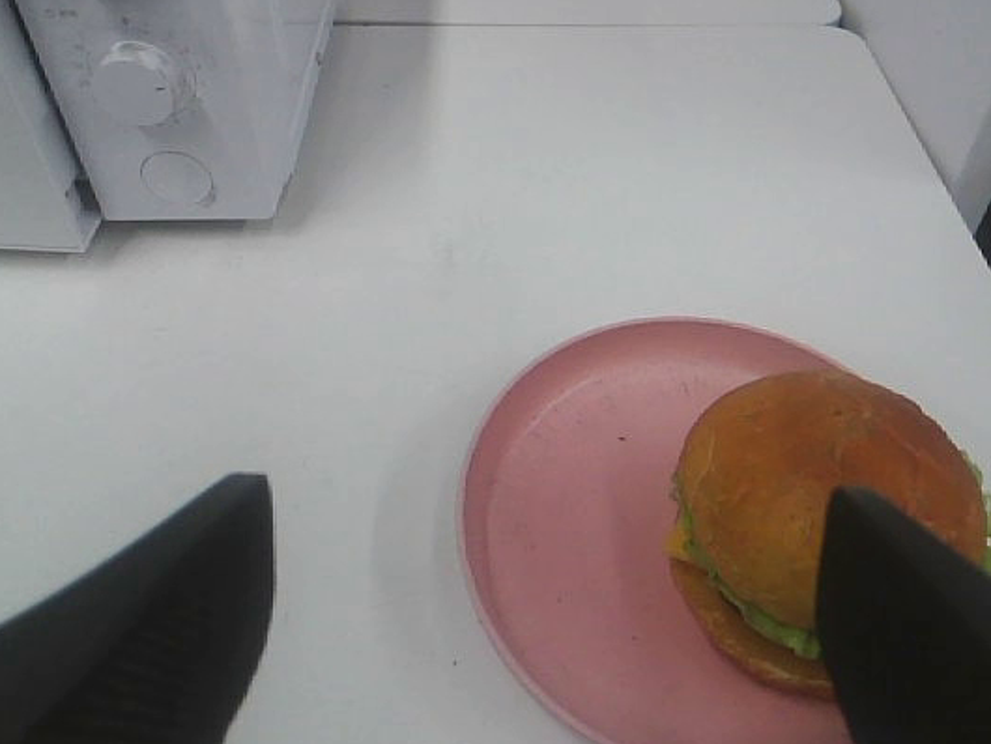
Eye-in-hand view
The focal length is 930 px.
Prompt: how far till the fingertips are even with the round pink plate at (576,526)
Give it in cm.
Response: Roughly 23.5 centimetres ahead of the tips.

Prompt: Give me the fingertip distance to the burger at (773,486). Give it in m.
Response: 0.199 metres from the fingertips.

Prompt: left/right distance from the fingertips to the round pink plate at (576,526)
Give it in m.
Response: Approximately 0.013 metres right.

